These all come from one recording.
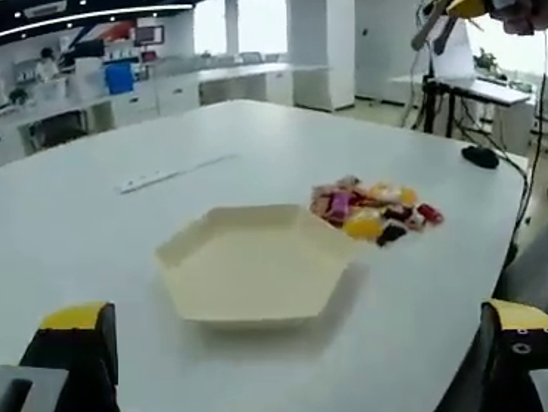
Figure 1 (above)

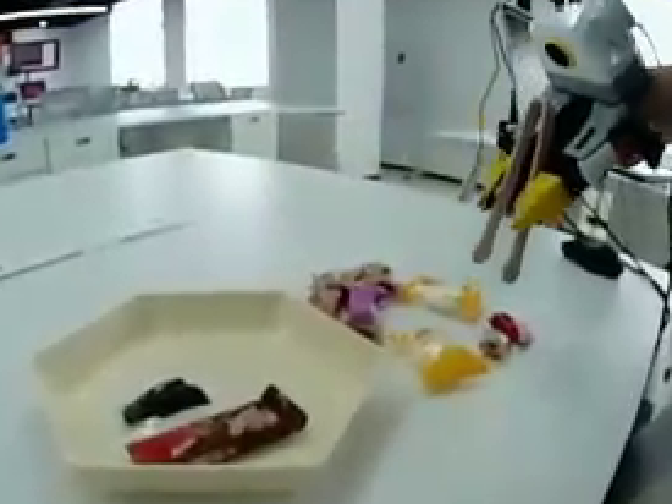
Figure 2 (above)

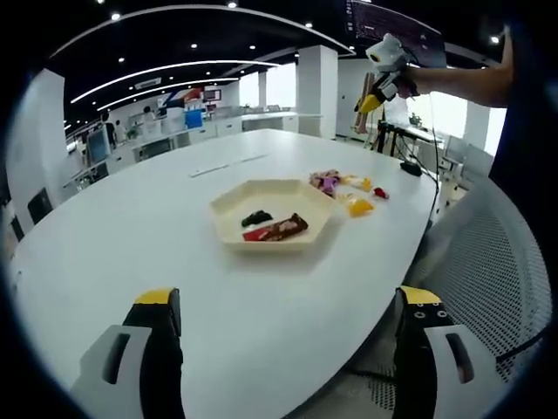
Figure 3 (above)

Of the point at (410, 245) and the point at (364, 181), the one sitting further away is the point at (364, 181).
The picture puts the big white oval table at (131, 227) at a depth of 29.7 cm.
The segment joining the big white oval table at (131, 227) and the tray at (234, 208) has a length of 24.8 cm.
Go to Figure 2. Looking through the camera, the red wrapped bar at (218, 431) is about 25.1 cm away.
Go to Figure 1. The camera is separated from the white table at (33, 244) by 39.4 cm.
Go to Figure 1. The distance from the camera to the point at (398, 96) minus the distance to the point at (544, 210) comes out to 286.4 cm.
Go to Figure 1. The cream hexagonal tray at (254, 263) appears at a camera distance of 35.8 cm.
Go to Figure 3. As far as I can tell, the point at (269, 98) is 544.3 cm from the camera.
